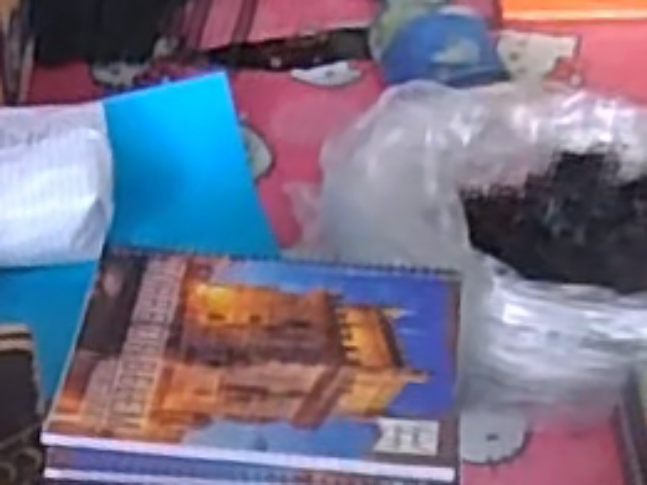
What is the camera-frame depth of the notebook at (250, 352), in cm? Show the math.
Edges: (73, 344), (456, 378)
Real size across the line of sight ≈ 19.7 cm
Size in the image = sqrt((456 - 73)^2 + (378 - 344)^2) = 385 px
Focal length ≈ 1400 px
Distance = focal length * real size / size in the image = 1400 * 19.7 / 385 = 71.6 cm
